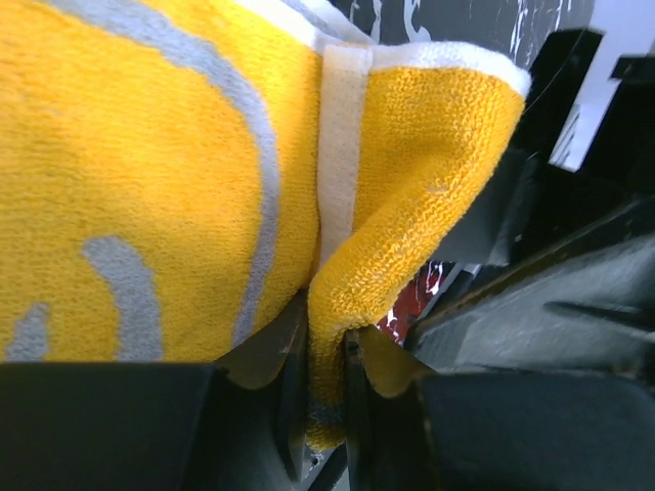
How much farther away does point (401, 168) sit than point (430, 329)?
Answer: Roughly 0.022 meters
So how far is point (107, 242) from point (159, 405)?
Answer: Roughly 0.066 meters
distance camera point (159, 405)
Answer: Roughly 0.032 meters
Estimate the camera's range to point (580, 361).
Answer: Roughly 0.109 meters
